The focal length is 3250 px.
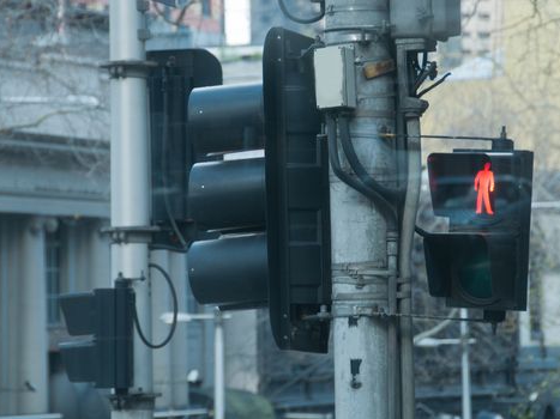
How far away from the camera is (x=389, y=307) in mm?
12879

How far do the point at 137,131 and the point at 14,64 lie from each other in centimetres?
3641

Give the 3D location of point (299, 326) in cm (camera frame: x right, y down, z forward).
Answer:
(8, 48, 1328)

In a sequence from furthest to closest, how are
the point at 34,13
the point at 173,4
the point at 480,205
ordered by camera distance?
1. the point at 34,13
2. the point at 173,4
3. the point at 480,205

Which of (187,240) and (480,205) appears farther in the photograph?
(187,240)

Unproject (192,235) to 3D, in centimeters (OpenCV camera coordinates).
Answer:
(-55, 16, 2057)

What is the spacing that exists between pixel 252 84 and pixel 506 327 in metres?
60.2

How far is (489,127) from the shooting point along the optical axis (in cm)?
6628

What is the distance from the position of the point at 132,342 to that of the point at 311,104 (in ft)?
23.2

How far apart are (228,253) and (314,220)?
30.7 inches

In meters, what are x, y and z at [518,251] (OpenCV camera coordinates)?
(0.94, 0.17, 12.80)

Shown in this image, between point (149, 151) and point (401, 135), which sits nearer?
point (401, 135)

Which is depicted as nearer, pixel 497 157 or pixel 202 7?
pixel 497 157

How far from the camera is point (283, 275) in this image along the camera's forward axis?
13141 mm

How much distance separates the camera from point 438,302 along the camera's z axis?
7691 cm

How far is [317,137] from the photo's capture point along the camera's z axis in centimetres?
1314

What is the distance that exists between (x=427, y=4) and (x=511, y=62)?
47400 mm

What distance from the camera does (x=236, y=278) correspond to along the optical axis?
13768 millimetres

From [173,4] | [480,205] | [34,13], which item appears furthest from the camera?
[34,13]

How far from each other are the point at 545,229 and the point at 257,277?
59175 millimetres

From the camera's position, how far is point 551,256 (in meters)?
66.4

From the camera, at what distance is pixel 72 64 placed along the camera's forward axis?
56.4 meters

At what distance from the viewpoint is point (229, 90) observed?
1425 centimetres
